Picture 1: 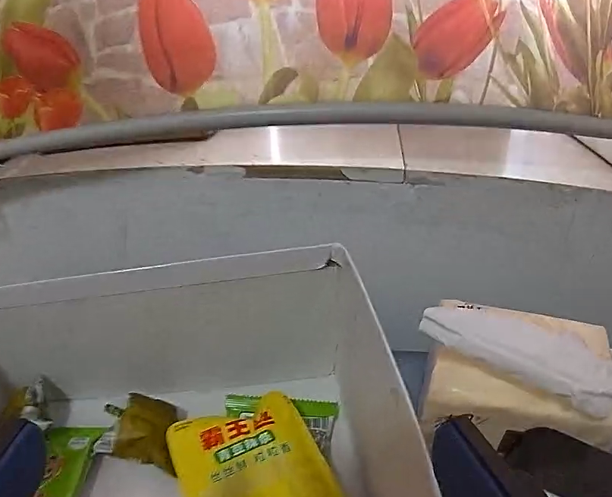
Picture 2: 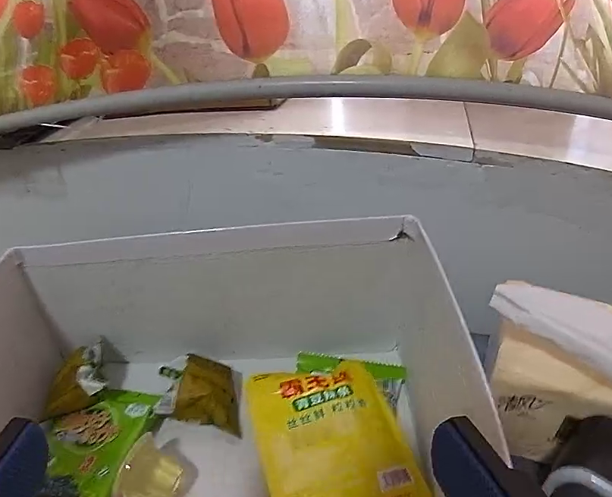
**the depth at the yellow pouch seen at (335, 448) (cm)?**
It's 25.1 cm away.

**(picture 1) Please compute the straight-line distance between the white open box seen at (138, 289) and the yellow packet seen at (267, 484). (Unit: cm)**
Roughly 14.8 cm.

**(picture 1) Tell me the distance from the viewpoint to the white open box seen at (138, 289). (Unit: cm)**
Looks like 29.0 cm.

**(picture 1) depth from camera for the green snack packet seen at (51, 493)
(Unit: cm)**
The camera is 23.8 cm from the green snack packet seen at (51, 493).

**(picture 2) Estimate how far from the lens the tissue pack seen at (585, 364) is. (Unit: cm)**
Its depth is about 22.1 cm.

